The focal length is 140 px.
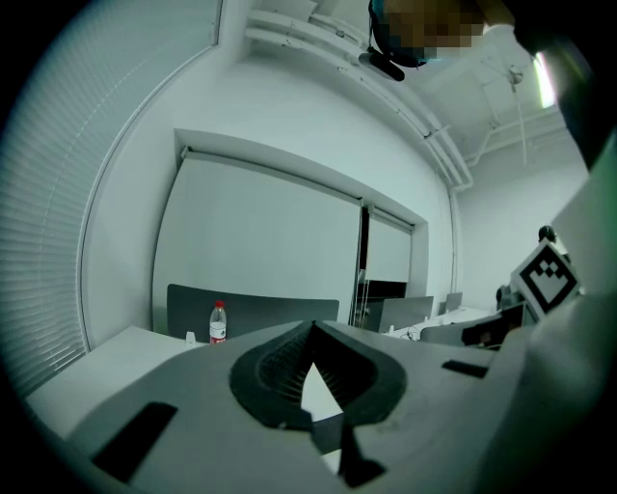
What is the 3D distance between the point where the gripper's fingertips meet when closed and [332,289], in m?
0.884

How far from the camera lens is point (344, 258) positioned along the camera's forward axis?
3.315ft

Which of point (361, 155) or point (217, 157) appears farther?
point (361, 155)

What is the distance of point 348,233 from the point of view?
1.039 metres

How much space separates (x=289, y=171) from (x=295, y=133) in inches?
9.57

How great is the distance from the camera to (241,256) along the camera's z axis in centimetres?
74.4

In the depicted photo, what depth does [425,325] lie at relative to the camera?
98.3 cm

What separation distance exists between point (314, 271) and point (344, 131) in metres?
1.084

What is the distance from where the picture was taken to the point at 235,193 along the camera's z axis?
747 mm

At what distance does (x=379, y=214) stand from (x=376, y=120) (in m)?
1.055

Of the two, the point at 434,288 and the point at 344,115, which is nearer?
the point at 344,115

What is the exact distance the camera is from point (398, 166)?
1.188 m

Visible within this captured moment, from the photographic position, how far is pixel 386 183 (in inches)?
41.62

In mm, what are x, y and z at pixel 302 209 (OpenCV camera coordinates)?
(-55, -246, 902)

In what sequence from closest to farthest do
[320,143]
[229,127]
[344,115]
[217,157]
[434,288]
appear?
[229,127]
[217,157]
[320,143]
[344,115]
[434,288]

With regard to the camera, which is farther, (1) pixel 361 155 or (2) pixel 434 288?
(2) pixel 434 288

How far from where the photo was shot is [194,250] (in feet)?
2.125

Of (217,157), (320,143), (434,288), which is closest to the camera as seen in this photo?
(217,157)

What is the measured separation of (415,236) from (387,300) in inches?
39.52

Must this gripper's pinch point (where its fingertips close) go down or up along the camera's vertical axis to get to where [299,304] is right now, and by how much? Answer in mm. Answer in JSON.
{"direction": "down", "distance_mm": 211}

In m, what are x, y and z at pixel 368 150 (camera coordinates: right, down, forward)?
(0.480, -0.818, 1.023)

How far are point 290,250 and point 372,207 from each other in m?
0.825

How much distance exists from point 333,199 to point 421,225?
1143 mm

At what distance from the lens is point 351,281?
1.024 m

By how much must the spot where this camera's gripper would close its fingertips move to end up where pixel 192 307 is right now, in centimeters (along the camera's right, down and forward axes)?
(-50.4, 19.3, 37.4)

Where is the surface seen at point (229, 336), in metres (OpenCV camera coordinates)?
(-0.359, 0.390, 0.538)

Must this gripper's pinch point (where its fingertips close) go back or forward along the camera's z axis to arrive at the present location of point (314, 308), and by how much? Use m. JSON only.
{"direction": "forward", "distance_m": 0.577}
